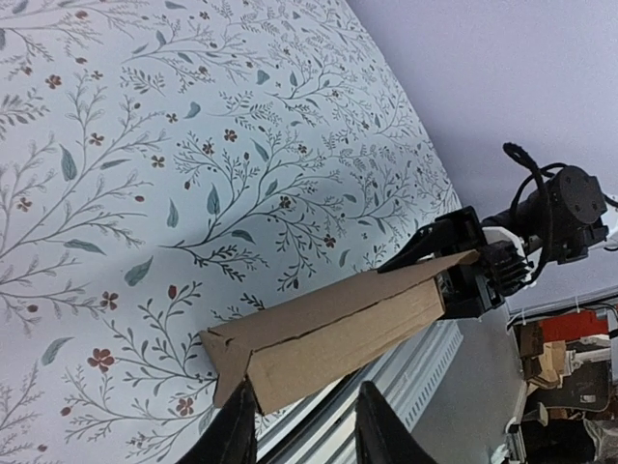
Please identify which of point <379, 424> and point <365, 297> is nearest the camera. point <379, 424>
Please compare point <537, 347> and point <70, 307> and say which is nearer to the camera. point <70, 307>
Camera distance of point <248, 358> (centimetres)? 17.9cm
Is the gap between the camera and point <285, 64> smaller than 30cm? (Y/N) N
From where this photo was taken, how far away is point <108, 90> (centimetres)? 26.2cm
